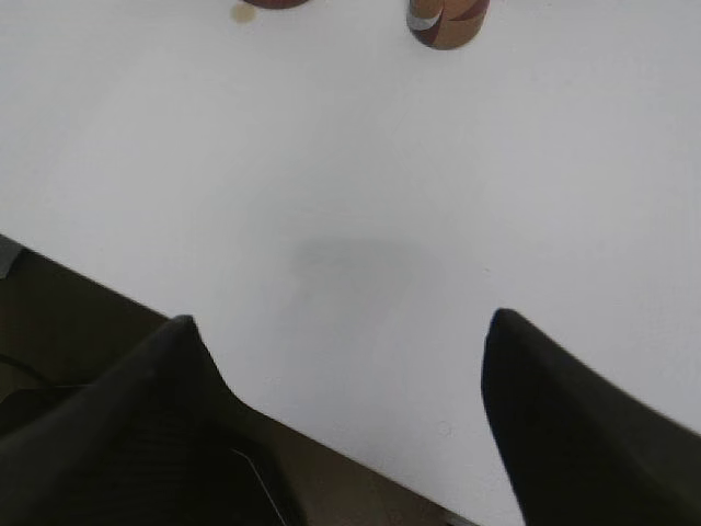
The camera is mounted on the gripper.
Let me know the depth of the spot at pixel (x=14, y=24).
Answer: 39.3 centimetres
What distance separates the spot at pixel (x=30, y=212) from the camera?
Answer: 34.2 centimetres
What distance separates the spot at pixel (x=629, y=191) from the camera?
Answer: 35.5 centimetres
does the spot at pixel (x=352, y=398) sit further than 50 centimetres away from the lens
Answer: no
